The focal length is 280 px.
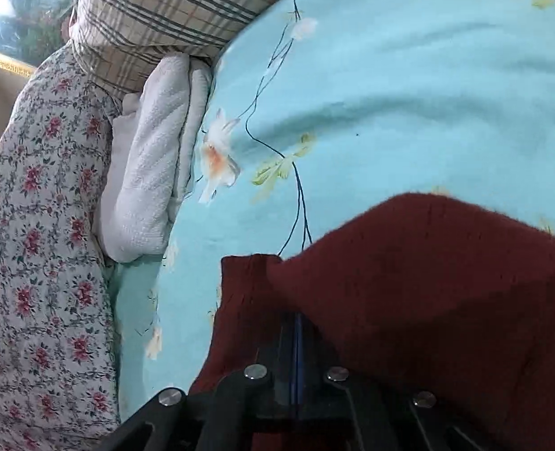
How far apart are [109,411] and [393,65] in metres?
0.677

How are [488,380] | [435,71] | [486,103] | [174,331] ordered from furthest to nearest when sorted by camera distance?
[174,331]
[435,71]
[486,103]
[488,380]

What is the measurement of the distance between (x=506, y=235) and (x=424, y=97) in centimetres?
8.1

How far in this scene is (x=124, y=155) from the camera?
49.4cm

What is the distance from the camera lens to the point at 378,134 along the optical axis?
0.135m

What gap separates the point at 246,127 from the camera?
241 mm

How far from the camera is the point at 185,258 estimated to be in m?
0.286

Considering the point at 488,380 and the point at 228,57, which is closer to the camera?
the point at 488,380

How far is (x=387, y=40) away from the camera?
13.7cm

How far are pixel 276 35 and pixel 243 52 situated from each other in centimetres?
6.4

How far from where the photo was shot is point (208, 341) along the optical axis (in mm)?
213

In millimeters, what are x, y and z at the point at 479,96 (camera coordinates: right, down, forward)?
(90, -62, 90)

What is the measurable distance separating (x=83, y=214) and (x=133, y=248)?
18.5 centimetres

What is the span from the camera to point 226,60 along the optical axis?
32.8 cm

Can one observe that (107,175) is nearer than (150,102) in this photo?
No

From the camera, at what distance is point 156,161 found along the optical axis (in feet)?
1.182

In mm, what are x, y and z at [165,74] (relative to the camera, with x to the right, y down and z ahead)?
(-181, -241, 364)
